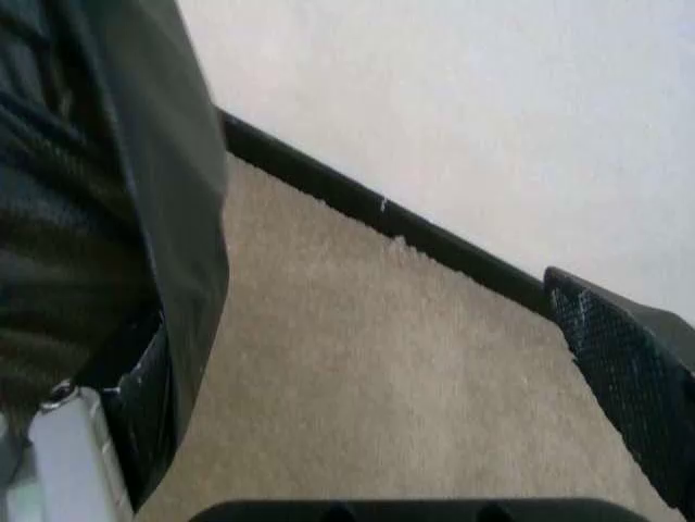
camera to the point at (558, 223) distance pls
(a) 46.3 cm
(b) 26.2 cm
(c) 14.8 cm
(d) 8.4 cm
(a)
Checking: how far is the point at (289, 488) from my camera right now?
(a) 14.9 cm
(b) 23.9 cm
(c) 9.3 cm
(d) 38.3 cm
(d)
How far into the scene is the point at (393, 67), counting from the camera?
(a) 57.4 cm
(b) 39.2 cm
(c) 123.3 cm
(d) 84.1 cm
(b)
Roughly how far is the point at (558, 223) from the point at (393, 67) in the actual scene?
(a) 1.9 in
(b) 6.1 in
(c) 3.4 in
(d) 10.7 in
(d)
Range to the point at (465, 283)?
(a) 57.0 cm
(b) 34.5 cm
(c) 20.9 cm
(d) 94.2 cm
(a)
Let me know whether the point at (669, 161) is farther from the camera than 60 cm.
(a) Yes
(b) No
(b)
